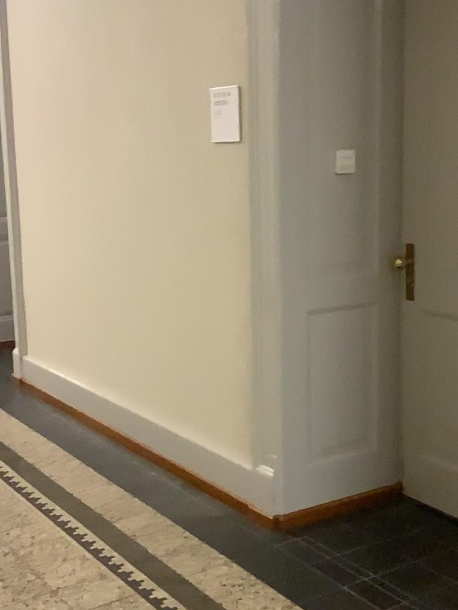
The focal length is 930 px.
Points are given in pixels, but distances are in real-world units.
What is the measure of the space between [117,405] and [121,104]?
153cm

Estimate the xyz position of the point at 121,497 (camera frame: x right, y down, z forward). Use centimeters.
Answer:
(-46, 82, 401)

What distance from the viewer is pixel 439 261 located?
366cm

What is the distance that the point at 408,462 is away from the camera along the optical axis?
3857 mm

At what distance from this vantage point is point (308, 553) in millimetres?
3440

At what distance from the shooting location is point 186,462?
13.8 feet

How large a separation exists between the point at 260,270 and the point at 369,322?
0.51 meters

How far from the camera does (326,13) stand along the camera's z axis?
3.44 meters

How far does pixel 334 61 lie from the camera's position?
3493mm

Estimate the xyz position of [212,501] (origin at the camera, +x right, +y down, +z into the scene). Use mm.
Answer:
(-68, 833, 3958)

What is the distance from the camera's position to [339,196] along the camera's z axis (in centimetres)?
360

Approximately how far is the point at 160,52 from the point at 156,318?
1218mm

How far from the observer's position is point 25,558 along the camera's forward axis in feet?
11.4

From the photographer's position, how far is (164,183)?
4.21m

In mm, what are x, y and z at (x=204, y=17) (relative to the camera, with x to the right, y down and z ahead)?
(-103, -1189, 3838)
